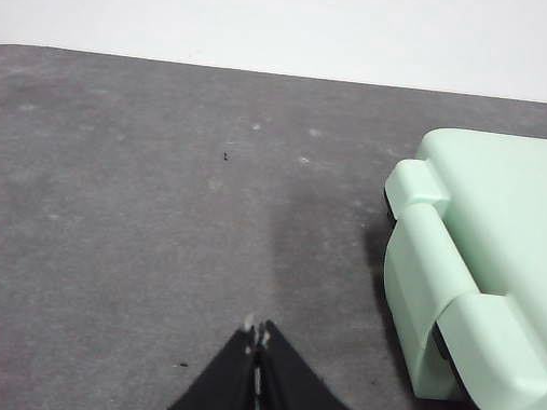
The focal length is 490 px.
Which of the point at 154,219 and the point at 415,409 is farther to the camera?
the point at 154,219

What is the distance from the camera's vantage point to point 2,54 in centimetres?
62.9

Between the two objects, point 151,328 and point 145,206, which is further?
point 145,206

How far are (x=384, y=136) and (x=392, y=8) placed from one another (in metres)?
0.22

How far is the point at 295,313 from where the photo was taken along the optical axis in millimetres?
290

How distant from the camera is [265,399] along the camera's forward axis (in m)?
0.10

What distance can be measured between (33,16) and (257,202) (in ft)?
1.53

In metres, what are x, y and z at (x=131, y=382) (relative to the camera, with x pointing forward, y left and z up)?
(0.236, 0.070, -0.087)

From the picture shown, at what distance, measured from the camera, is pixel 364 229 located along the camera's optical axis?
37.8cm

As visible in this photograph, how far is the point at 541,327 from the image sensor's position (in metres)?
0.18

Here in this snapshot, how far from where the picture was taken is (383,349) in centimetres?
27.4

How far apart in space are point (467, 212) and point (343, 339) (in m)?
0.10

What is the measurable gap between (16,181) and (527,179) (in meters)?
0.35

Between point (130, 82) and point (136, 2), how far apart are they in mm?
125

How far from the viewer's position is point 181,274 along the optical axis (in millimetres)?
307

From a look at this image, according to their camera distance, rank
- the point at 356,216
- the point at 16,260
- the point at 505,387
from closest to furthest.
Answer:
the point at 505,387, the point at 16,260, the point at 356,216

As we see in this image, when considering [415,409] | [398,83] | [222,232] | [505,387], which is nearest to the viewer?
[505,387]

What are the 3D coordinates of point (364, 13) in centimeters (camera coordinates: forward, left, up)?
(65.3, -11.7, 24.9)

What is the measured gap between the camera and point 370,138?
0.53 m

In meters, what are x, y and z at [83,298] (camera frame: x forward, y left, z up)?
(0.280, 0.110, -0.054)

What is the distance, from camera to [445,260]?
0.23m

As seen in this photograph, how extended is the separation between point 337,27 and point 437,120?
7.29 inches
